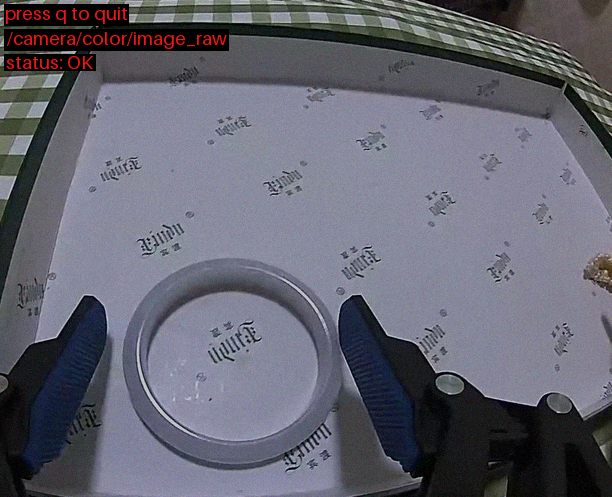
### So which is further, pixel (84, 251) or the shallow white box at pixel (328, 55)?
the shallow white box at pixel (328, 55)

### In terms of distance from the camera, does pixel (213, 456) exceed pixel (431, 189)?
no

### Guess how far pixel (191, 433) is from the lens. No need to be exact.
about 11 centimetres

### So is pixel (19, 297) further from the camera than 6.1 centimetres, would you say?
yes

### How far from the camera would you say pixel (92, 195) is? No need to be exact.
about 15 centimetres

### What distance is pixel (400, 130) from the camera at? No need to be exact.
about 22 centimetres

